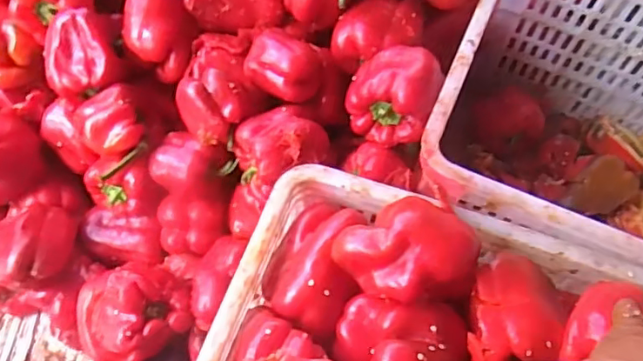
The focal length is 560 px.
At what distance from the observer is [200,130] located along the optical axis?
2.021 ft

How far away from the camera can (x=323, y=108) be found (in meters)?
0.648

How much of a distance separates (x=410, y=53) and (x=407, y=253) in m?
0.248

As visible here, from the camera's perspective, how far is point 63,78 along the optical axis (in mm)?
634

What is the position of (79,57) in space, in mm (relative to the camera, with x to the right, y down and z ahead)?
(-271, -137, 638)

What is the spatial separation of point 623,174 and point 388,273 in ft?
1.513

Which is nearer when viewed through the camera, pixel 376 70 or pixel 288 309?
pixel 288 309

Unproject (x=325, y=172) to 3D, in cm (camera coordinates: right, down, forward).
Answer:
(0.4, -0.7, 52.7)

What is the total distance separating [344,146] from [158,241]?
0.262 metres

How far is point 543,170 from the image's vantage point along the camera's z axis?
0.786m

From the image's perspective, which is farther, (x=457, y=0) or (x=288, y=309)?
(x=457, y=0)

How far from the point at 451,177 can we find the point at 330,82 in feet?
0.666

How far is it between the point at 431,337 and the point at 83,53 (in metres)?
0.485

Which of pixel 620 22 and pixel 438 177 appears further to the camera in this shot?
pixel 620 22

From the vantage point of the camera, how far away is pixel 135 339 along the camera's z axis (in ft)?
1.932

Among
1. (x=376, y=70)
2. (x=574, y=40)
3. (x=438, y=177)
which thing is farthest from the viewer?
(x=574, y=40)

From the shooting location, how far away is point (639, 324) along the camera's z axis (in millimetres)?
382

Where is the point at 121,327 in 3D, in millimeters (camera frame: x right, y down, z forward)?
(-214, 157, 595)

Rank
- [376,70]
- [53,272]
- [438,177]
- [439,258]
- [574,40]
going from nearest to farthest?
[439,258], [438,177], [376,70], [53,272], [574,40]

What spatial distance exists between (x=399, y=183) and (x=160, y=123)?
30.4 cm

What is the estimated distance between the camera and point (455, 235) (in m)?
0.461

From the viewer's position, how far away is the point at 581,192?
763 millimetres

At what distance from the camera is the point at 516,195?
51.0 centimetres
